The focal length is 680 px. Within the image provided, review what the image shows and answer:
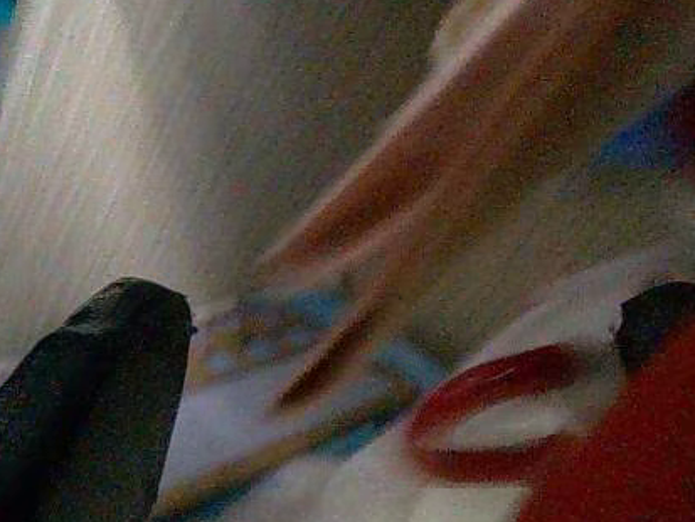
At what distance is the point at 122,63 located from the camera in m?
0.393

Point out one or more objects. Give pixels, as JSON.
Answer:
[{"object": "box", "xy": [248, 391]}]

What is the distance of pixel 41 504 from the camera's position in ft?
0.198

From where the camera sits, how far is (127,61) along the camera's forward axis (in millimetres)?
393

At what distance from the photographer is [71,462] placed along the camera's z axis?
0.211 feet
